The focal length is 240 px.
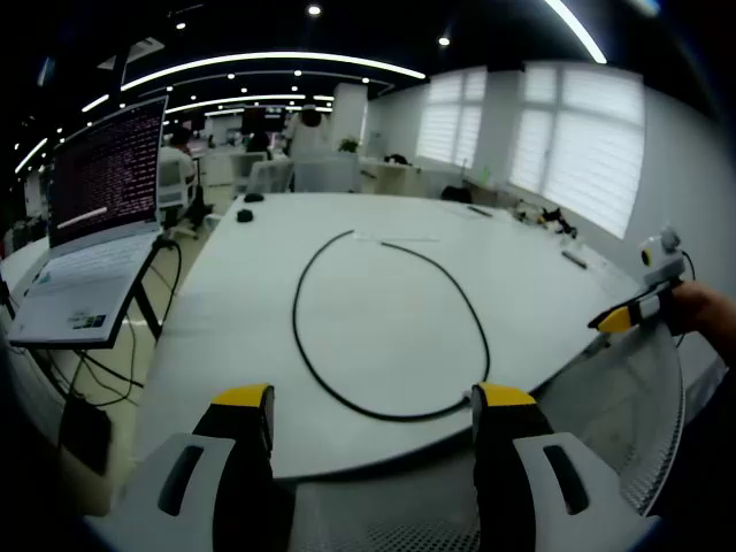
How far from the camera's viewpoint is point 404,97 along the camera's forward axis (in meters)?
4.176

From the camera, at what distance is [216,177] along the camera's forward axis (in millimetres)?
3884

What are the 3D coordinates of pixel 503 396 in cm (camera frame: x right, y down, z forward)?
(5.7, 5.1, 8.5)

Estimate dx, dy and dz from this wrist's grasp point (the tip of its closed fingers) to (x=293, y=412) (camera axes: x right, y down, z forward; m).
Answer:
(-0.097, 0.103, 0.137)

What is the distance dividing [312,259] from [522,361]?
50.7cm

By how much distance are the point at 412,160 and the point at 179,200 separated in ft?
12.790

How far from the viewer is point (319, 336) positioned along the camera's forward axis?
370 millimetres

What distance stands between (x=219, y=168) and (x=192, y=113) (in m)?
1.883

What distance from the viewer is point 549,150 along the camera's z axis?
5.982ft

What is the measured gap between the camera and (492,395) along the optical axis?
0.088 meters

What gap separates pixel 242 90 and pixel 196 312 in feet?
20.403

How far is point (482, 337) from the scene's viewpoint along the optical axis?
1.348ft

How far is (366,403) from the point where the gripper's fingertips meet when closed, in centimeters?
19.2

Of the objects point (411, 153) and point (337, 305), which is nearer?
point (337, 305)

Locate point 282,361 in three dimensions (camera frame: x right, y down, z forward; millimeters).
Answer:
(-126, 118, 316)

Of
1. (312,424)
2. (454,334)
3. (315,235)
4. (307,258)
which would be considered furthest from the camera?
(315,235)

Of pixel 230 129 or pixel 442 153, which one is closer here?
pixel 442 153

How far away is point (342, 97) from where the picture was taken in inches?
166.02

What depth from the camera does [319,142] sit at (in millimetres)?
2510

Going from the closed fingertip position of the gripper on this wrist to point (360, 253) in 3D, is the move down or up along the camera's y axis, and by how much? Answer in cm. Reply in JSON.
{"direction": "up", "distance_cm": 12.4}

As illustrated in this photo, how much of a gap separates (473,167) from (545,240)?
224.2cm

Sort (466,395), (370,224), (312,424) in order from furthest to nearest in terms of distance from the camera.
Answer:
(370,224) > (466,395) > (312,424)

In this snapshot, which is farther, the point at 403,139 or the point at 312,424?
the point at 403,139

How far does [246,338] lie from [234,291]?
13.7 cm

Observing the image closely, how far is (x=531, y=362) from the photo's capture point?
359mm

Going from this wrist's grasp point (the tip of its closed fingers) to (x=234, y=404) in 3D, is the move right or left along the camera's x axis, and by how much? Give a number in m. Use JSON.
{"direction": "left", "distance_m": 0.057}

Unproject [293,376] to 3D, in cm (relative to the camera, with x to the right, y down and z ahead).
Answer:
(-10.4, 13.2, 29.7)
